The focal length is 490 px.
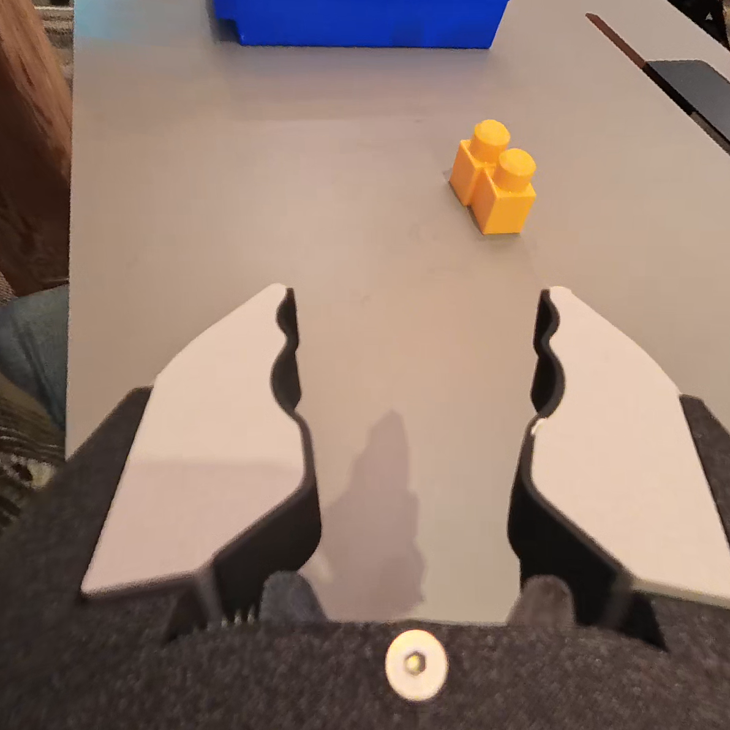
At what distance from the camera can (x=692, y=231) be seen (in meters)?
0.380

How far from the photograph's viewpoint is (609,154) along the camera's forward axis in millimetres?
425

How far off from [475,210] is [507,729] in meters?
0.356

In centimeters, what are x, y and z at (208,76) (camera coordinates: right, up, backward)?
(-13.3, 25.4, -42.8)

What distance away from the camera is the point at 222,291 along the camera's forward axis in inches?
12.39

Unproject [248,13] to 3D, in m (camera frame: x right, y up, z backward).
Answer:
(-0.101, 0.315, -0.429)

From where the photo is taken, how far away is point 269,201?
1.174ft

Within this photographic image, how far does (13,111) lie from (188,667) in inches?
33.86

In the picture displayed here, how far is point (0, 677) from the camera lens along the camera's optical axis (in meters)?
0.059

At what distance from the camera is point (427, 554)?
0.802 ft

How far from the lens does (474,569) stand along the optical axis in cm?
24.2

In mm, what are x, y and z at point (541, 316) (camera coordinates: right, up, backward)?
(45, 12, -119)

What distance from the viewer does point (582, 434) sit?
0.079m

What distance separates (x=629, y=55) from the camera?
1.761ft
